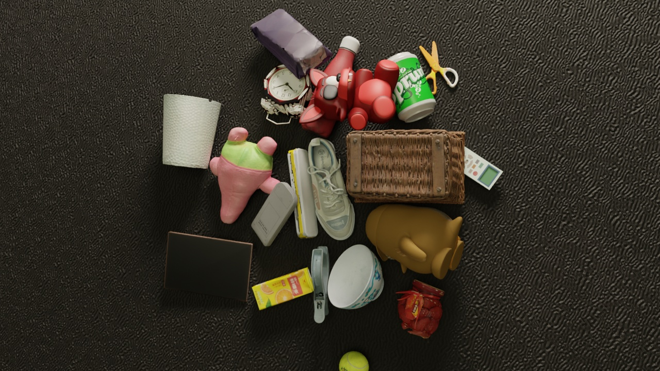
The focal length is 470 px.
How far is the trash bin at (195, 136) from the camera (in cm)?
113.5
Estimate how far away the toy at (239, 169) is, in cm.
112.0
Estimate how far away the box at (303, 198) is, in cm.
109.7
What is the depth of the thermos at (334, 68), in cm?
109.8
